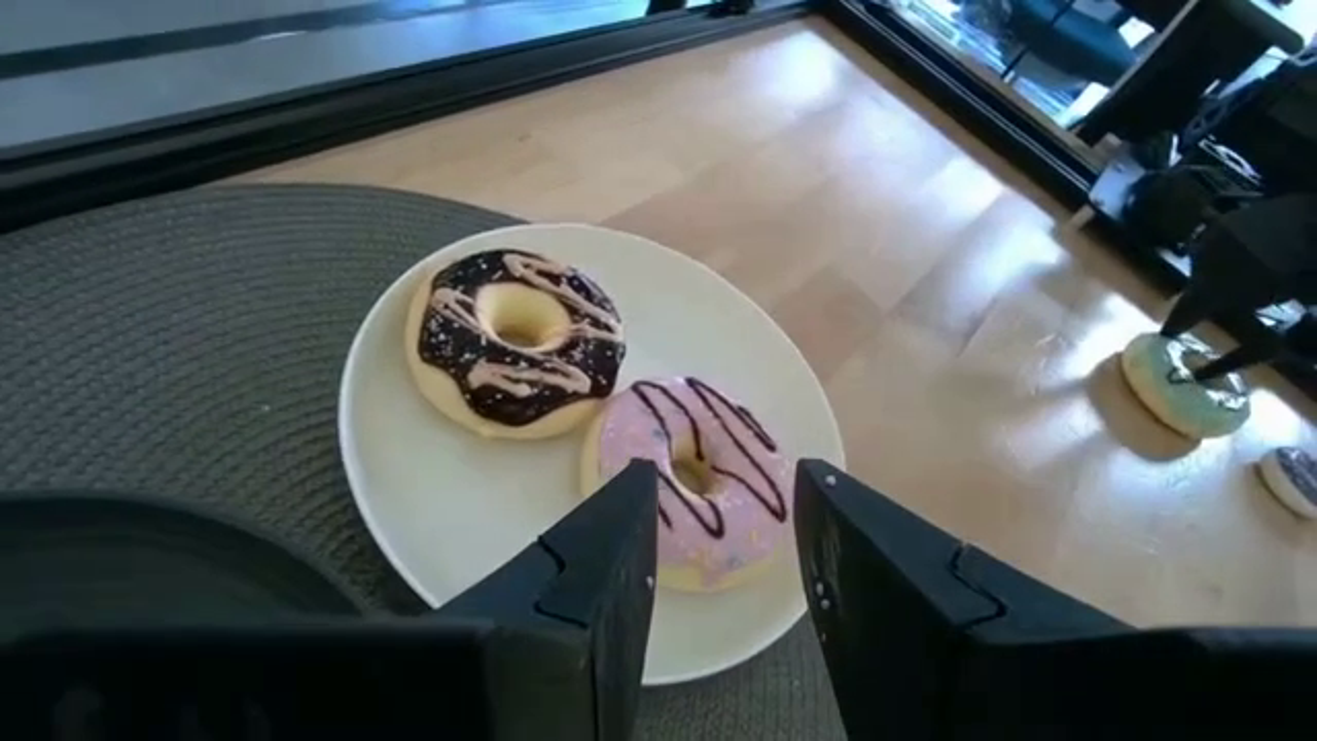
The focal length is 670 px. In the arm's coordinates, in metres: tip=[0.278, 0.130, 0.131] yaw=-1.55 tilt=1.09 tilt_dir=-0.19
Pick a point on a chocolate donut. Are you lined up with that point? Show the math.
Chocolate donut: pixel (517, 340)
Spot straight below the gripper: (533, 698)
Gap right in the image ≈ -0.028 m
Gap up in the image ≈ 0.116 m
Image right, in the arm's axes = (cos(yaw), sin(yaw)) = (cos(-1.55), sin(-1.55)) = (0.021, -1.000)
Image up, in the arm's axes = (-sin(yaw), cos(yaw)) = (1.000, 0.021)
Move = gap right * image right + gap up * image up = -0.028 * (0.021, -1.000) + 0.116 * (1.000, 0.021) = (0.115, 0.030) m
New position = tip + move = (0.278, 0.130) + (0.115, 0.030) = (0.393, 0.160) m
Distance to move = sqrt(0.115^2 + 0.030^2) = 0.119 m
Lined up (within 0.02 m)? 0.119 >= 0.02, so no
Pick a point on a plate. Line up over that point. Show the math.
Plate: pixel (394, 495)
Spot straight below the gripper: (533, 698)
Gap right in the image ≈ -0.055 m
Gap up in the image ≈ 0.050 m
Image right, in the arm's axes = (cos(yaw), sin(yaw)) = (cos(-1.55), sin(-1.55)) = (0.021, -1.000)
Image up, in the arm's axes = (-sin(yaw), cos(yaw)) = (1.000, 0.021)
Move = gap right * image right + gap up * image up = -0.055 * (0.021, -1.000) + 0.050 * (1.000, 0.021) = (0.049, 0.056) m
New position = tip + move = (0.278, 0.130) + (0.049, 0.056) = (0.327, 0.186) m
Distance to move = sqrt(0.049^2 + 0.056^2) = 0.074 m
Already lined up (within 0.02 m)? 0.074 >= 0.02, so no
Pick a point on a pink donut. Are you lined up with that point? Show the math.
Pink donut: pixel (700, 484)
Spot straight below the gripper: (533, 698)
Gap right in the image ≈ 0.046 m
Gap up in the image ≈ 0.071 m
Image right, in the arm's axes = (cos(yaw), sin(yaw)) = (cos(-1.55), sin(-1.55)) = (0.021, -1.000)
Image up, in the arm's axes = (-sin(yaw), cos(yaw)) = (1.000, 0.021)
Move = gap right * image right + gap up * image up = 0.046 * (0.021, -1.000) + 0.071 * (1.000, 0.021) = (0.072, -0.045) m
New position = tip + move = (0.278, 0.130) + (0.072, -0.045) = (0.350, 0.085) m
Distance to move = sqrt(0.072^2 + (-0.045)^2) = 0.085 m
Lined up (within 0.02 m)? 0.085 >= 0.02, so no
